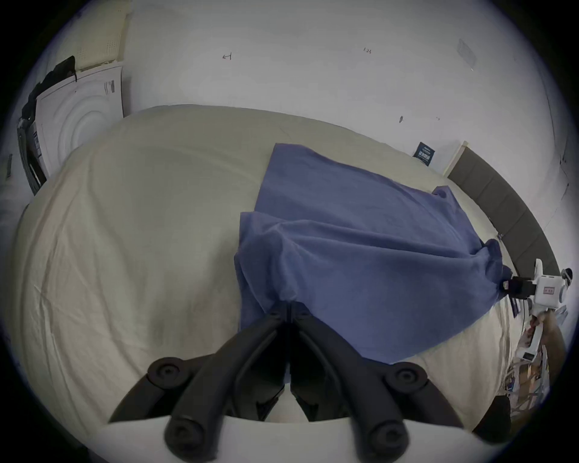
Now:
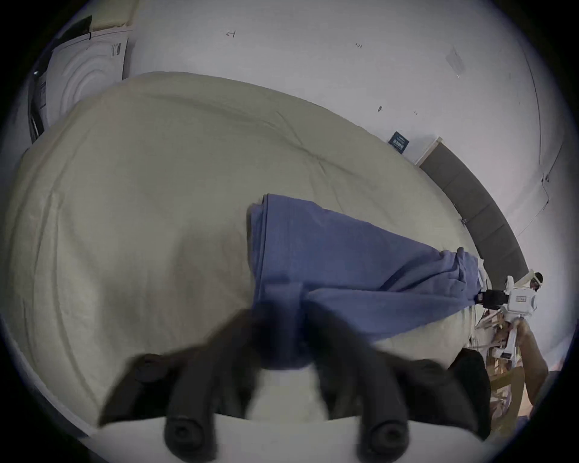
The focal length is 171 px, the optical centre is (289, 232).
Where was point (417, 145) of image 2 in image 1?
[443, 154]
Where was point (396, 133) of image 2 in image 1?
[421, 143]
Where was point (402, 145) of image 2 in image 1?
[428, 156]
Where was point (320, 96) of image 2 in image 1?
[335, 113]
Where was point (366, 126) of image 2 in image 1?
[388, 141]
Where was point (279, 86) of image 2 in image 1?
[289, 108]
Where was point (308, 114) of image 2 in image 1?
[325, 143]
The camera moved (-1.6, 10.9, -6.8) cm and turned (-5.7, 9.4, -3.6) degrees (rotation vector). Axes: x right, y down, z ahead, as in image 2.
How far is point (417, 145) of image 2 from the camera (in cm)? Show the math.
Same point in image 1: (443, 154)
Lens distortion: too large to triangulate
Depth: about 100.4 cm
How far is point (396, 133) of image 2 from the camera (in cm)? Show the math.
Same point in image 1: (421, 143)
Lens distortion: too large to triangulate
Depth: about 94.5 cm
